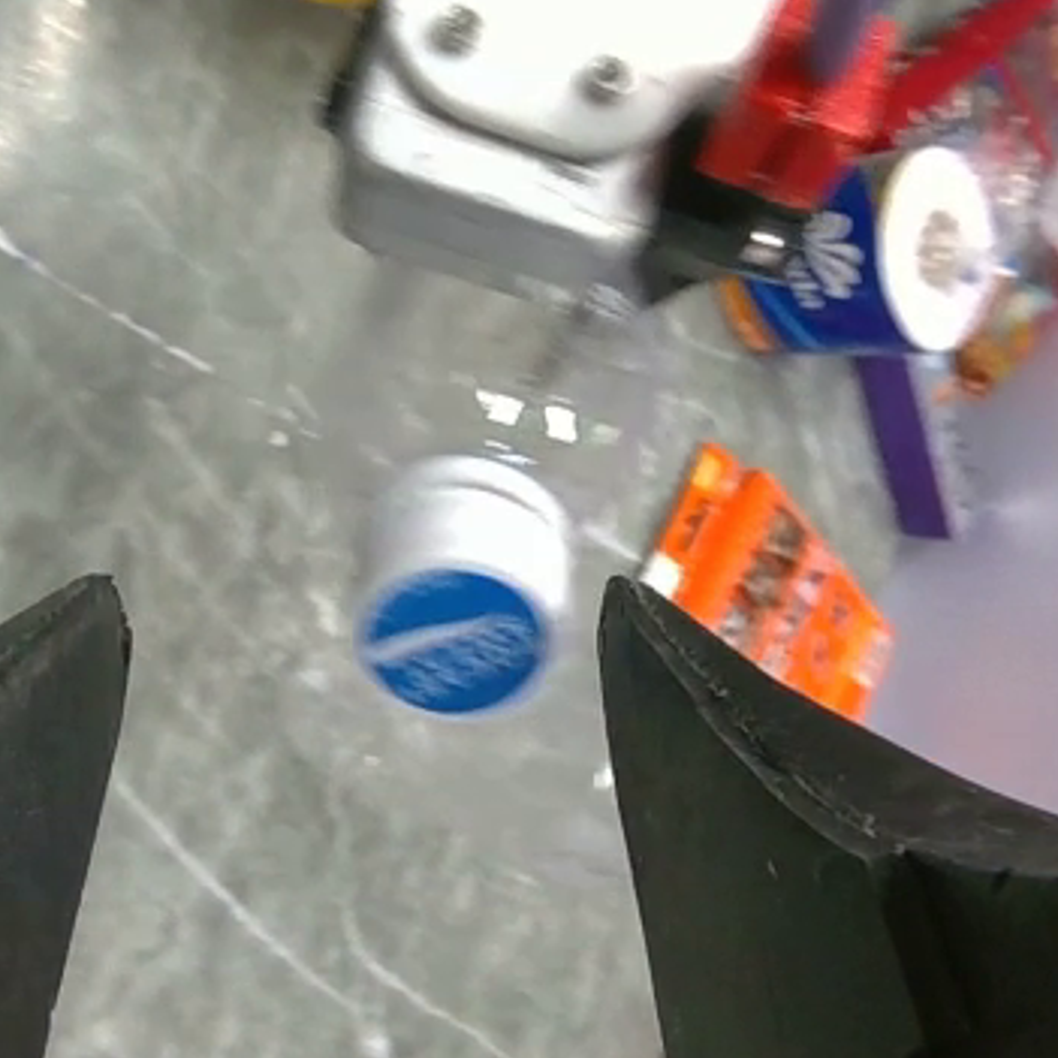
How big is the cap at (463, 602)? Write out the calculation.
Real size ≈ 3.5 cm
Opposite edges: (451, 716), (479, 458)
Apparent size = √((479 - 451)² + (716 - 458)²) = 260 px
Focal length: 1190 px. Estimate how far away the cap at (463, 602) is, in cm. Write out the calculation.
Depth = focal length × real size / apparent size = 1190 × 3.5 / 260 = 16.0 cm
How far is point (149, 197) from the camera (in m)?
0.453
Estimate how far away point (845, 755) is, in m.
0.088
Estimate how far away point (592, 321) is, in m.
0.179
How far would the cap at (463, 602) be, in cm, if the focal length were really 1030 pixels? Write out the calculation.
Depth = focal length × real size / apparent size = 1030 × 3.5 / 260 = 13.9 cm
